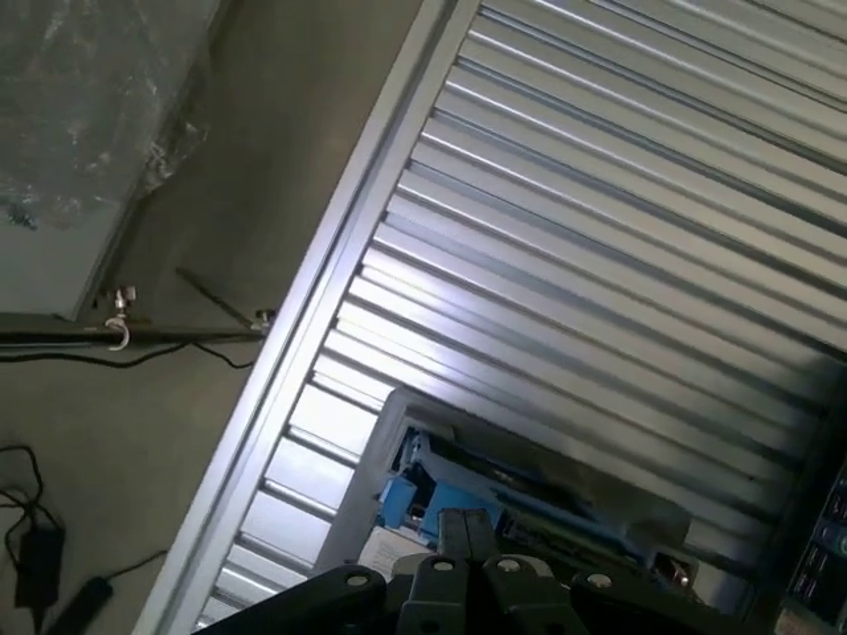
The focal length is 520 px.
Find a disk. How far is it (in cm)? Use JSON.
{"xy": [409, 494], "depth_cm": 18.7}
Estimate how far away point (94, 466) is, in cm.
119.7
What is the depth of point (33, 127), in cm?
101.3
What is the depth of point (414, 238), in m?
0.356
